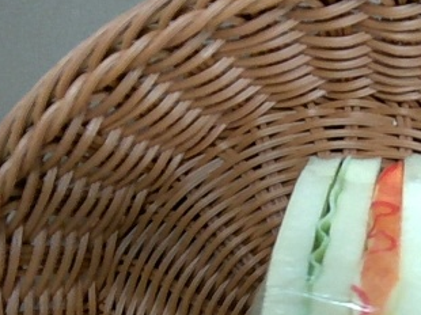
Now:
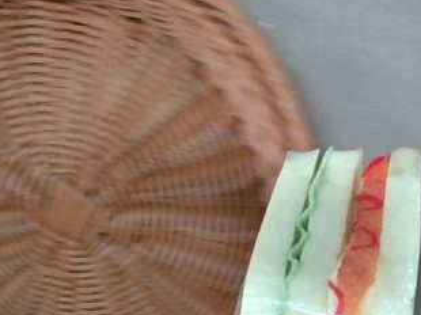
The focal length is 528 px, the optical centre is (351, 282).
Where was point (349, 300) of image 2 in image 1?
moved
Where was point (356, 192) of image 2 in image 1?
moved
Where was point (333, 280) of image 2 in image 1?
moved
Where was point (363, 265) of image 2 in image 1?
moved
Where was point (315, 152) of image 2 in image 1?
moved
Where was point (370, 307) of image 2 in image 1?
moved
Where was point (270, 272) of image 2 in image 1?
moved
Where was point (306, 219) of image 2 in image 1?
moved
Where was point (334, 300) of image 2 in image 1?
moved
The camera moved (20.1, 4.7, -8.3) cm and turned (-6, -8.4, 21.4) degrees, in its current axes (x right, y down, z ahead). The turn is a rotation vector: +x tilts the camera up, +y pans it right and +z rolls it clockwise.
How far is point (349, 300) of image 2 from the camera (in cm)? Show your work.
Match in image 1: it moved, so can't triangulate
Estimated depth ≈ 14.5 cm
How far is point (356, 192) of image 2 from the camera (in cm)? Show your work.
Match in image 1: it moved, so can't triangulate
Estimated depth ≈ 17.6 cm
